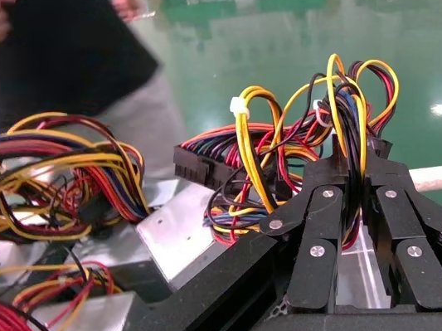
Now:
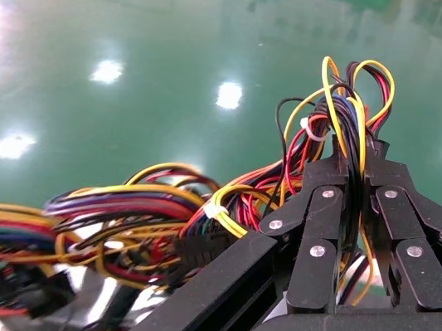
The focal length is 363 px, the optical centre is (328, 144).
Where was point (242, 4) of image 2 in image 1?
[191, 49]
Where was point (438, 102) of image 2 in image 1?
[403, 68]
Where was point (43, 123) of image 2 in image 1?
hidden
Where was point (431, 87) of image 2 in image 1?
[392, 57]
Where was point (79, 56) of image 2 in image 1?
hidden
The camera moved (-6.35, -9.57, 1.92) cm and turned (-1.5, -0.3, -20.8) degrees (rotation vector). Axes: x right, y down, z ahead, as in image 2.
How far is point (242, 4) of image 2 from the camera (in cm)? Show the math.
In image 1: (191, 49)
Lens distortion: small
Corrected for the turn = (191, 49) rotated by (1.5, 0.3, 20.8) degrees = (237, -3)
Shift in y = -3 - 4 = -7 px, too small to triangulate
Depth by eye ~ 345.4 cm
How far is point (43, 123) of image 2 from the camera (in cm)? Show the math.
In image 1: hidden, so can't triangulate
Depth by eye ~ 167.0 cm
